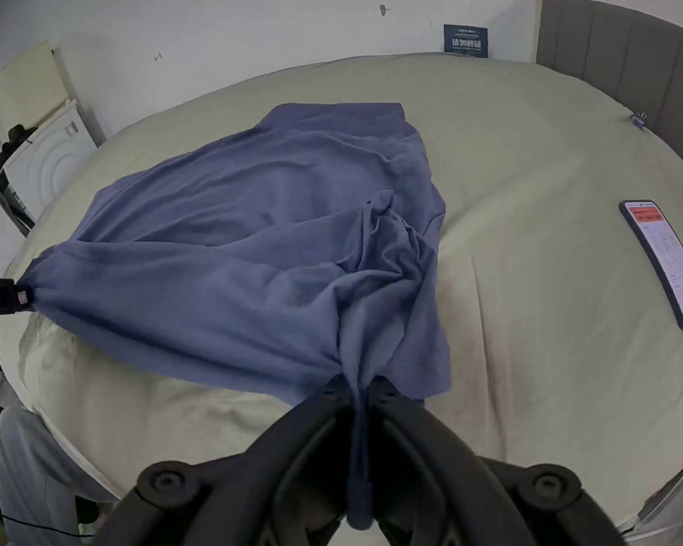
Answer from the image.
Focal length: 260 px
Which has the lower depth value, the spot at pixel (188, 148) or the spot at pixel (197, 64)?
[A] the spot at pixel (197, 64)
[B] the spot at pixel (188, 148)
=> [B]
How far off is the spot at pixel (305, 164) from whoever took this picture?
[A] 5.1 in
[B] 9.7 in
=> [B]
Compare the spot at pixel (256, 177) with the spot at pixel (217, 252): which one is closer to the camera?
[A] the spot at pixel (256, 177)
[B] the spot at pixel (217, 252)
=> [B]
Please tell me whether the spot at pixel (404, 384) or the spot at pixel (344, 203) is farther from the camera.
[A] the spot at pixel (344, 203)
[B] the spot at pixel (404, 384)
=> [A]
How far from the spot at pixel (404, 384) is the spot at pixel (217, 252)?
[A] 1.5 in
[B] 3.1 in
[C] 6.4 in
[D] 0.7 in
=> [C]
